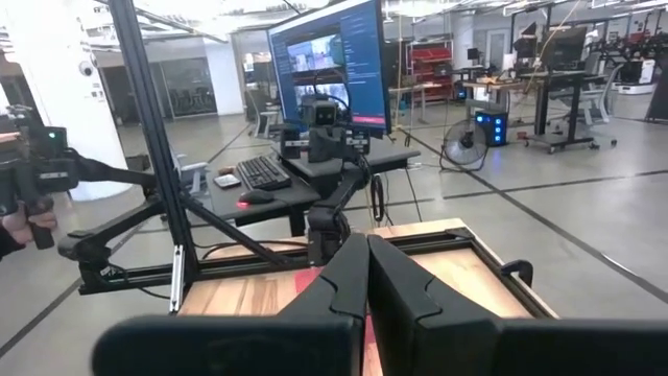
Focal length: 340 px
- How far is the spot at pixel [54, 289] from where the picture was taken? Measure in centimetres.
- In this image, the depth of the spot at pixel [54, 289] is roughly 243.3 cm.
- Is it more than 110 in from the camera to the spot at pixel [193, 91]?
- Yes.
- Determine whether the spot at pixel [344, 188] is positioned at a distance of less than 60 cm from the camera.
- No.
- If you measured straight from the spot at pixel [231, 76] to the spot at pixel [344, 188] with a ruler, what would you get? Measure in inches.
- The 3D distance between the spot at pixel [231, 76] and the spot at pixel [344, 188] comes to 183.3 in.
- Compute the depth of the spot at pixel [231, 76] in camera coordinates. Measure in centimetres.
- The z-distance from the camera to the spot at pixel [231, 76] is 501.1 cm.
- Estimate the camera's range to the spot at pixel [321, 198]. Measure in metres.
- The spot at pixel [321, 198] is at a depth of 1.191 m.
